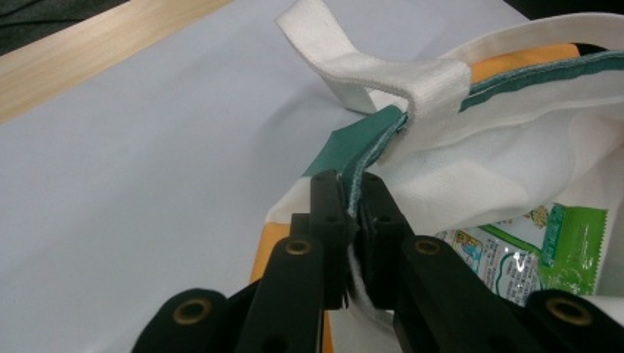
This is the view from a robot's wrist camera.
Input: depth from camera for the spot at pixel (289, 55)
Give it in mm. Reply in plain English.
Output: Close to 271 mm.
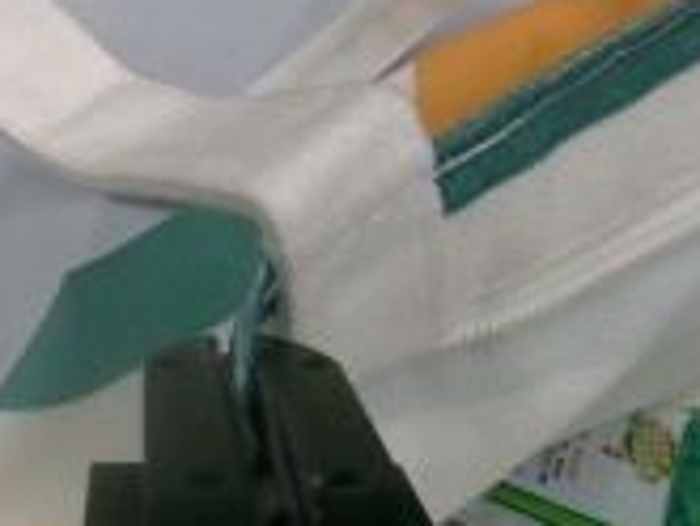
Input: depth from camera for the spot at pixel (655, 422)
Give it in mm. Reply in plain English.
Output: Close to 252 mm.
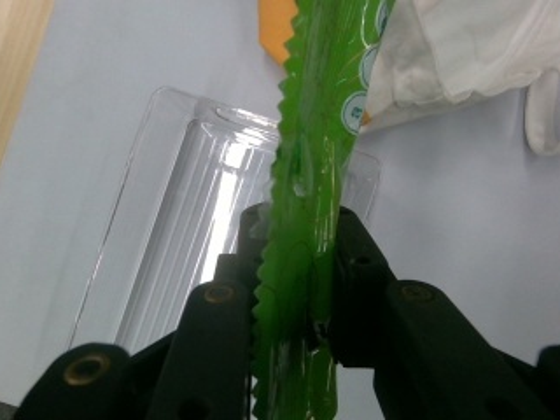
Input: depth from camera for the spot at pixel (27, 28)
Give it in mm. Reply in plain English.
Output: Close to 320 mm.
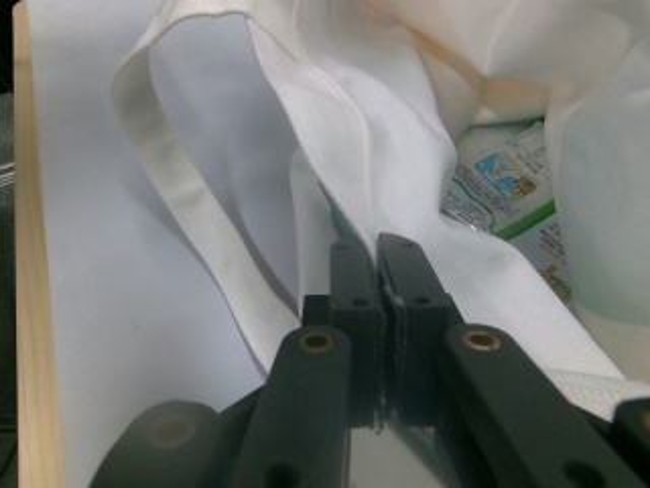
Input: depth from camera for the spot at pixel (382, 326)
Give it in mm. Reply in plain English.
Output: Close to 81 mm.
